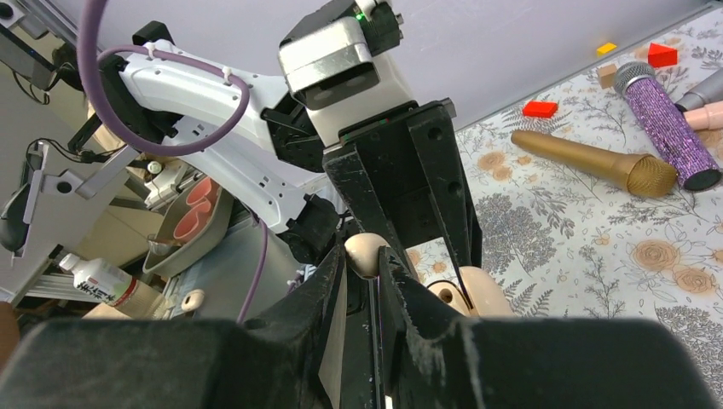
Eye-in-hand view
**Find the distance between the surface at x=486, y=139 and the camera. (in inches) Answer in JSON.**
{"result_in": 26.0}

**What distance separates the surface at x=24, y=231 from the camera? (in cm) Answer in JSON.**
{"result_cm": 52.9}

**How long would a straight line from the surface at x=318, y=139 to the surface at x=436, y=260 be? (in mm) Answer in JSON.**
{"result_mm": 302}

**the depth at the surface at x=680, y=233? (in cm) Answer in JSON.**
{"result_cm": 39.4}

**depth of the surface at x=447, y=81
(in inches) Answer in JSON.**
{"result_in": 29.4}

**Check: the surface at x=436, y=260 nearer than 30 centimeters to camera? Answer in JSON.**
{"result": false}

